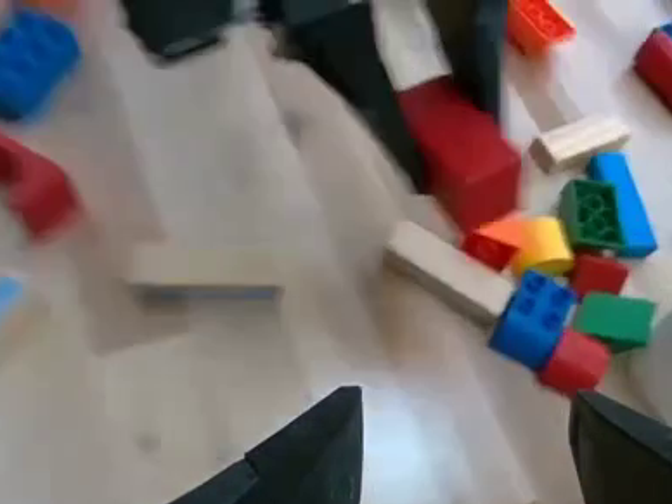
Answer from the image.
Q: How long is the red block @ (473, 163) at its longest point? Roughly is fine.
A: 61mm
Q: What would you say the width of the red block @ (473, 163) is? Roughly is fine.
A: 30mm
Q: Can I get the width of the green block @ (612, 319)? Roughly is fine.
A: 41mm
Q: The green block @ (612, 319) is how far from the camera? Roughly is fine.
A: 326mm
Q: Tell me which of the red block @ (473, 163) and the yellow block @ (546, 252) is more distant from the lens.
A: The yellow block
